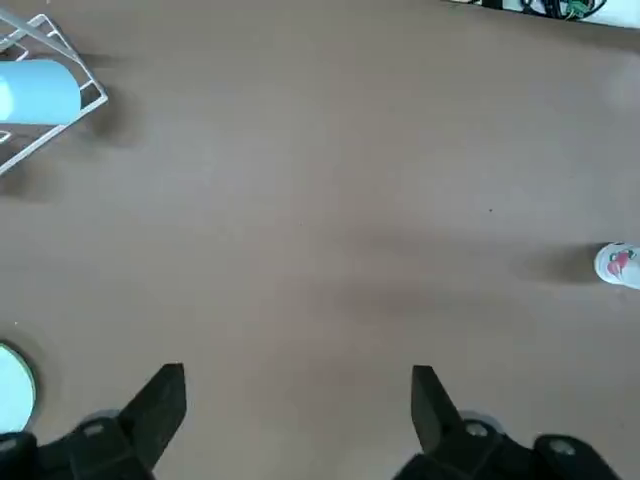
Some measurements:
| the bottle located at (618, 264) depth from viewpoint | 0.579 metres |
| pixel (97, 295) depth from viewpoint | 0.590 metres |
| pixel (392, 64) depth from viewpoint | 0.577 metres |
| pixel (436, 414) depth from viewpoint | 0.107 metres |
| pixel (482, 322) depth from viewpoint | 0.632 metres |
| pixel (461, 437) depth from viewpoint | 0.093 metres |
